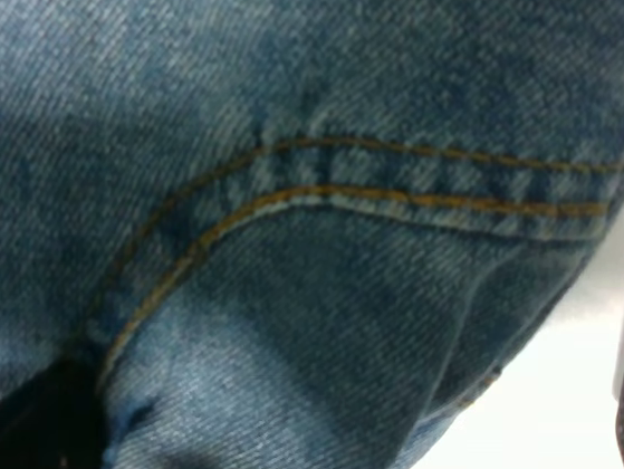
Looking through the camera, the spot at (217, 147) is about 0.095 meters away.
The spot at (132, 191) lies at a distance from the spot at (86, 331) of about 0.023 meters.
Looking through the camera, the spot at (415, 271) is about 0.091 meters away.
